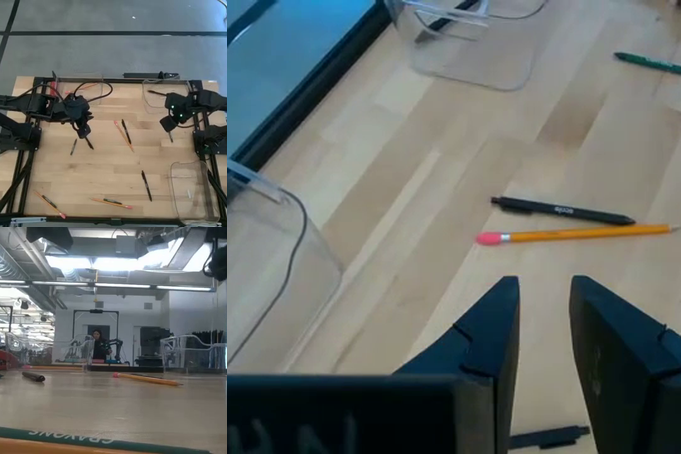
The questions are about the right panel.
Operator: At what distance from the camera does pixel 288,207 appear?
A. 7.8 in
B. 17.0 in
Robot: B. 17.0 in
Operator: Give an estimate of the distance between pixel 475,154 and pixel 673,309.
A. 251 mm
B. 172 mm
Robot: A. 251 mm
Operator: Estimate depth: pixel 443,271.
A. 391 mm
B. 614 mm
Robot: A. 391 mm
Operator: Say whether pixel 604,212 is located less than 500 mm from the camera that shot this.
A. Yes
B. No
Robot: A. Yes
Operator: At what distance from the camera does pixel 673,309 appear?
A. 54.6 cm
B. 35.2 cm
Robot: B. 35.2 cm
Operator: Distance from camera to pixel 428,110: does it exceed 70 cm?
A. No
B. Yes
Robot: A. No
